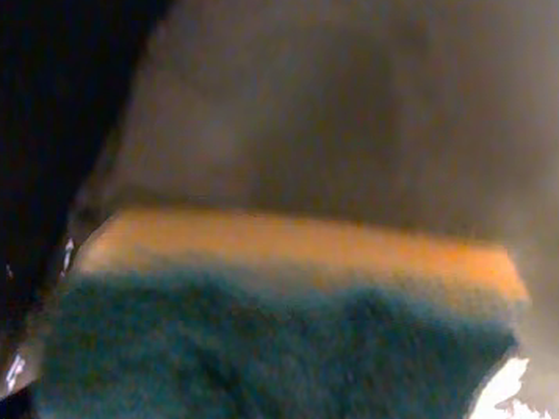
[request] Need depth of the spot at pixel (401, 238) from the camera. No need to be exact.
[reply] 9 centimeters.
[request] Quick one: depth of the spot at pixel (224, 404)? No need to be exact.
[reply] 8 centimeters.
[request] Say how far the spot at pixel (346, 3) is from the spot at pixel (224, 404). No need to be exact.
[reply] 7 centimeters.
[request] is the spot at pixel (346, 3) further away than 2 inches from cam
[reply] Yes.
